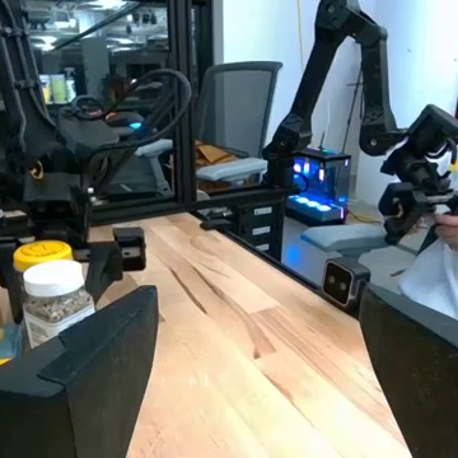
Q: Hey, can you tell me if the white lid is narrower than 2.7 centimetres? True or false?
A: false
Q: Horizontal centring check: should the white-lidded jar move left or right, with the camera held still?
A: right
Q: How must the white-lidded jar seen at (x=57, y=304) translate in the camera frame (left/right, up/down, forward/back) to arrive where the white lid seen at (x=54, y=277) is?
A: 0.2 centimetres to the left, then 2.1 centimetres up, then 0.2 centimetres back
